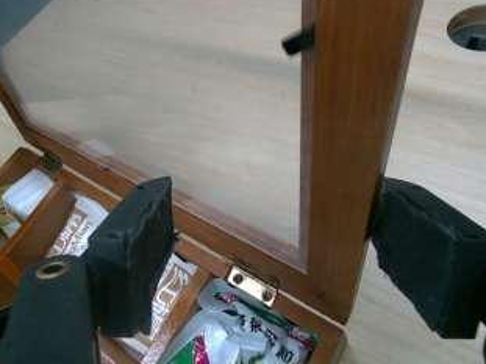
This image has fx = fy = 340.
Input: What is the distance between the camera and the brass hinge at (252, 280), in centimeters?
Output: Looking through the camera, the brass hinge at (252, 280) is about 15.3 centimeters away.
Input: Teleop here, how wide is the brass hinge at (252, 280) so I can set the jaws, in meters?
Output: The brass hinge at (252, 280) is roughly 0.011 meters across.
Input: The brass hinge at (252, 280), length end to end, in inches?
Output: The true length of the brass hinge at (252, 280), not its pixel size, is 0.9 inches.
